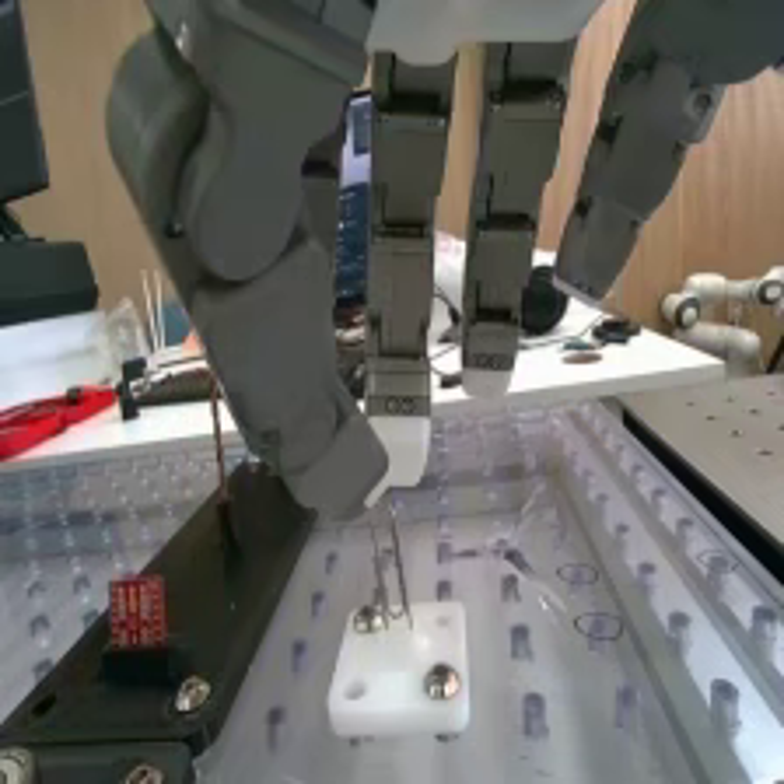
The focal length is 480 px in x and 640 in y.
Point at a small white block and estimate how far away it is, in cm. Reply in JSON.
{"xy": [397, 708], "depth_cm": 13.1}
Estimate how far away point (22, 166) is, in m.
1.097
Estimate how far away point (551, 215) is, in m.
2.386
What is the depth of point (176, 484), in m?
0.325
